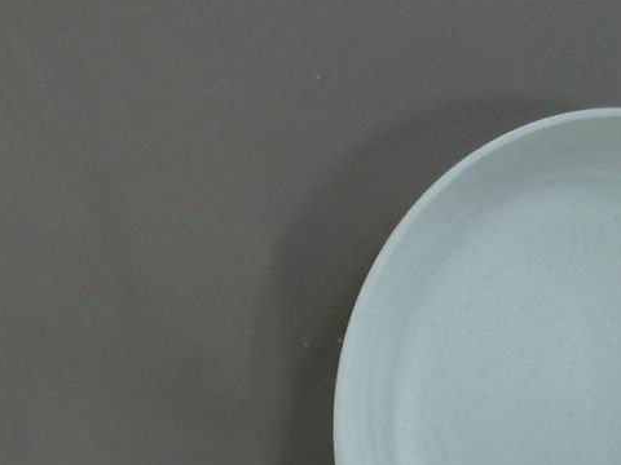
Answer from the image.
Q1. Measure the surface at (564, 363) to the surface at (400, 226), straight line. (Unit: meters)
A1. 0.08 meters

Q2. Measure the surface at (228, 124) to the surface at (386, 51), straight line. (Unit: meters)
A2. 0.06 meters

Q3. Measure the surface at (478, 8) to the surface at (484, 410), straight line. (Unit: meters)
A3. 0.14 meters

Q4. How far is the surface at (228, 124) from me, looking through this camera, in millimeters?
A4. 207 millimeters

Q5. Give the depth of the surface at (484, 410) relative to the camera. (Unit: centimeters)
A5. 21 centimeters

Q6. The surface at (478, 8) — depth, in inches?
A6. 9 inches

